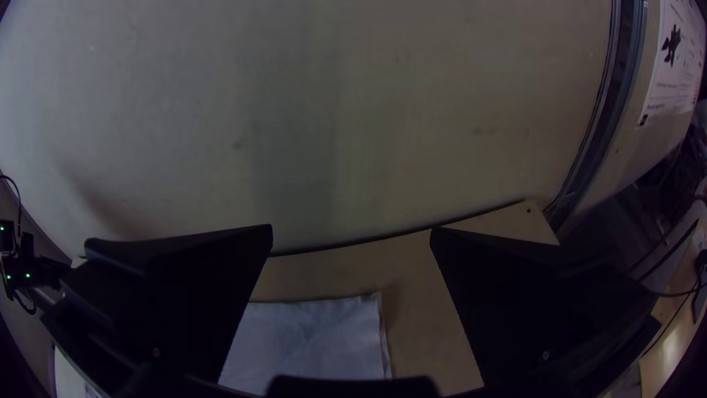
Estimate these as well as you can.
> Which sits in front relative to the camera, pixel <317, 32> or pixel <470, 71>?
pixel <317, 32>
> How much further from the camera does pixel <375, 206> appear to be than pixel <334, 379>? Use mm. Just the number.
110
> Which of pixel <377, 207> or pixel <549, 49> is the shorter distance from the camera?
pixel <549, 49>
